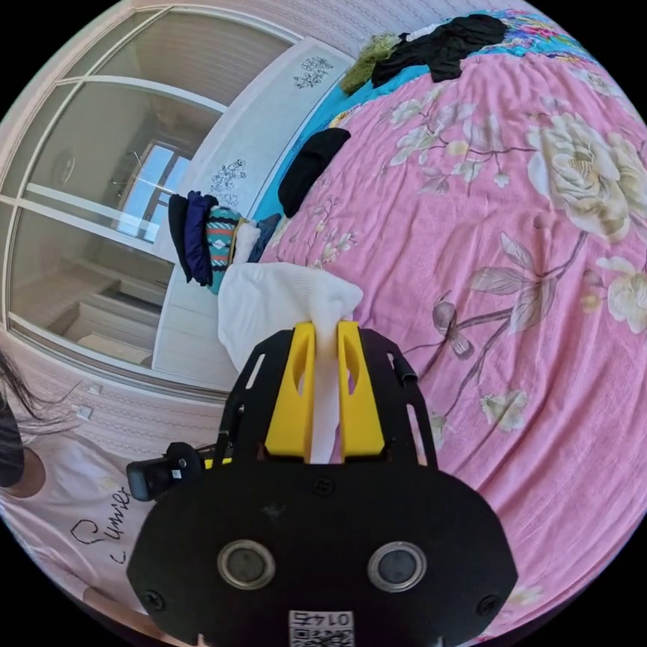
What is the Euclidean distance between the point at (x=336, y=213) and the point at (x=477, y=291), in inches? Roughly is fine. About 12 inches apart.
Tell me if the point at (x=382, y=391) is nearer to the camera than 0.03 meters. No.
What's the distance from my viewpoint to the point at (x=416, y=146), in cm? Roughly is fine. Roughly 23 centimeters from the viewpoint.
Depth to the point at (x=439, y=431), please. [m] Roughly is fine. Roughly 0.14 meters from the viewpoint.
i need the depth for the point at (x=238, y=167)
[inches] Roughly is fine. About 35 inches from the camera.
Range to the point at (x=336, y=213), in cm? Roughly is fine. That's 36 centimeters.
